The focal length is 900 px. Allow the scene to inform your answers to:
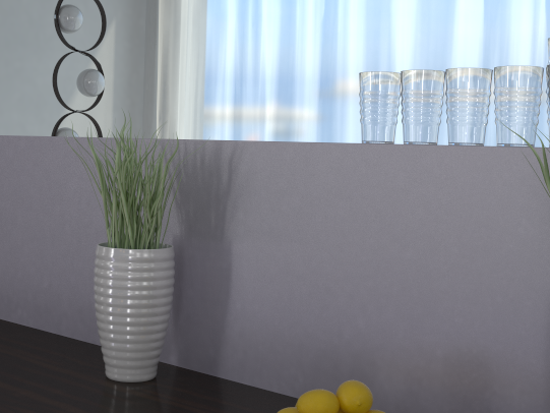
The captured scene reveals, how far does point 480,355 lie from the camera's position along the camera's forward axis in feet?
4.50

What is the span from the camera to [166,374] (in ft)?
5.60

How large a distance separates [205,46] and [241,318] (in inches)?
168

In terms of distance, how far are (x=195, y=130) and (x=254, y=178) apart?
13.7 ft

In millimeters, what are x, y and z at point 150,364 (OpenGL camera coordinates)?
(-227, -289, -1647)

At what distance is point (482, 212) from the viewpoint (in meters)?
1.36

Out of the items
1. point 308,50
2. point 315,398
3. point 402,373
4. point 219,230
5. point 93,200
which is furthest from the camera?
point 308,50

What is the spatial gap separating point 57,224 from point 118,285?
1.57 feet

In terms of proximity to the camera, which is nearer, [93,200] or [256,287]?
[256,287]

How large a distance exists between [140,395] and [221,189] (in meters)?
0.40

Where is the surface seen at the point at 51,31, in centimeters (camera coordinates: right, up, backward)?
(-141, 111, -560)

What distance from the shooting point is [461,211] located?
1.38 meters

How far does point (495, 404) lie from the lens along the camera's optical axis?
4.45 ft

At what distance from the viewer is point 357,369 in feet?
4.96

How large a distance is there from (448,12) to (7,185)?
3131mm

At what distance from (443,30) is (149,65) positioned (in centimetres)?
223

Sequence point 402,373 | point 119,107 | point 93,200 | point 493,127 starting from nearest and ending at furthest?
point 402,373, point 93,200, point 493,127, point 119,107

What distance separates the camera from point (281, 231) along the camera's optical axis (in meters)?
1.60

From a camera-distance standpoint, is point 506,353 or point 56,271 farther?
point 56,271

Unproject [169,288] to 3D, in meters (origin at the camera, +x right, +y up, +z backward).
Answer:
(-0.19, -0.15, -1.65)

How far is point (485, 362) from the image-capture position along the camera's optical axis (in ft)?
4.48

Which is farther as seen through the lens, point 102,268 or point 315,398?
point 102,268

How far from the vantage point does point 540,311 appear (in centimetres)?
131
